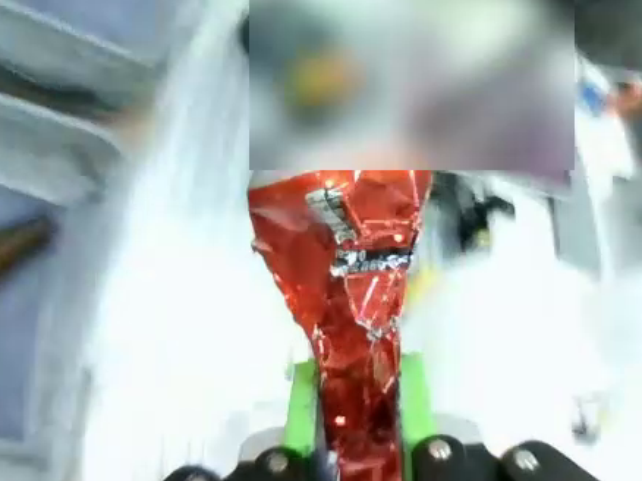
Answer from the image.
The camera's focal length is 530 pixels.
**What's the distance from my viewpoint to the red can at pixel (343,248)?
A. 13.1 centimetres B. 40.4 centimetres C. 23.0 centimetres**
A. 13.1 centimetres

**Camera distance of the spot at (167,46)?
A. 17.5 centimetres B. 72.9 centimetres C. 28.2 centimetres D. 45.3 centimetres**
D. 45.3 centimetres

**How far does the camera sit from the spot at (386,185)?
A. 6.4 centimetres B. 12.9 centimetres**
B. 12.9 centimetres

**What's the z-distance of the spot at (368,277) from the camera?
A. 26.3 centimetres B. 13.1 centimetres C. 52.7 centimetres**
B. 13.1 centimetres

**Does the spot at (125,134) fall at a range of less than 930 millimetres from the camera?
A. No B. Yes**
B. Yes

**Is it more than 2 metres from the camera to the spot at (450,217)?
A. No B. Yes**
A. No

